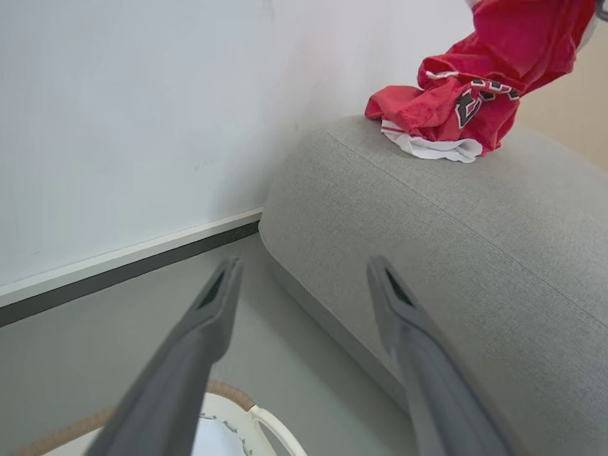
For this image, determine the depth of the surface at (31, 387). Report lengths in millimeters. Answer in JSON.
=> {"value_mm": 361}
how far away is the grey sofa at pixel (492, 253) from the surface at (182, 25)
Report lengths in millimeters. Answer in JSON.
=> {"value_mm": 436}
How far is the surface at (221, 84) located from the white wall at pixel (81, 126)? Report lengths in millimeters. Answer in JSON.
=> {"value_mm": 192}
Distance of the surface at (518, 298) relative to the surface at (220, 206)? Report lengths in millimeters. Answer in JSON.
=> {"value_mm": 493}
Estimate how far the surface at (566, 232) lies from the surface at (51, 99) in the physical scene. Report lengths in millimeters. Answer in JSON.
=> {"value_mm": 589}
please estimate depth for the white wall at pixel (81, 126)
Report lengths in millimeters. Answer in JSON.
=> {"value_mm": 345}
